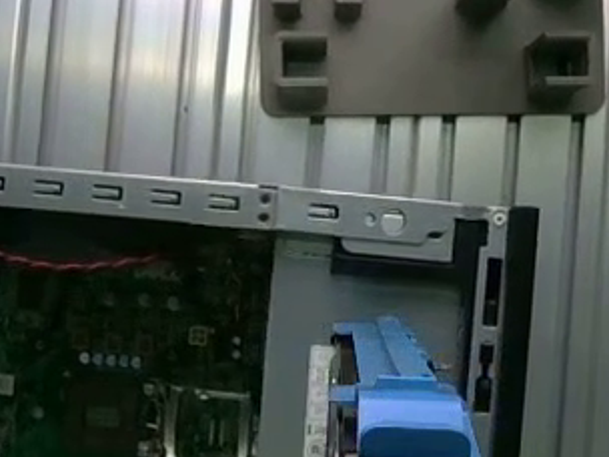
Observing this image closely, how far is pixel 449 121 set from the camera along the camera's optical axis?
1.576 feet

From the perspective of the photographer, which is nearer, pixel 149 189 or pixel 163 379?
pixel 149 189

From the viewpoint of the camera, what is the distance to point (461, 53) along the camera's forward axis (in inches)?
18.47

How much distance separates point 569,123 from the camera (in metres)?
0.475

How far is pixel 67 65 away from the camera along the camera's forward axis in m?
0.479

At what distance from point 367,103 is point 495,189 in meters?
0.093

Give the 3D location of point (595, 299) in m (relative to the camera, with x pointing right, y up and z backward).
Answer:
(0.178, -0.043, -0.474)

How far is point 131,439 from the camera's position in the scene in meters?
0.454

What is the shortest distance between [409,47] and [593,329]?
205mm

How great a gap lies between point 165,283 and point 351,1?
0.629ft

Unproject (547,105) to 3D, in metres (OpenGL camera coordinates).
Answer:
(0.147, 0.074, -0.468)

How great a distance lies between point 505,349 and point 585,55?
0.212 metres

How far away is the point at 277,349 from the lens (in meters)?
0.316

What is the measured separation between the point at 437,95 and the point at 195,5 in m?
0.155

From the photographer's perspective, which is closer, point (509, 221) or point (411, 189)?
point (509, 221)

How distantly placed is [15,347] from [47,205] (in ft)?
0.605

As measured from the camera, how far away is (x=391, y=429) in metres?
0.120

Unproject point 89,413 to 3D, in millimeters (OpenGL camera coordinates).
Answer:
(-121, -104, -454)

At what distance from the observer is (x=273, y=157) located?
475 mm

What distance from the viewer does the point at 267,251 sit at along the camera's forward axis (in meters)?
0.454
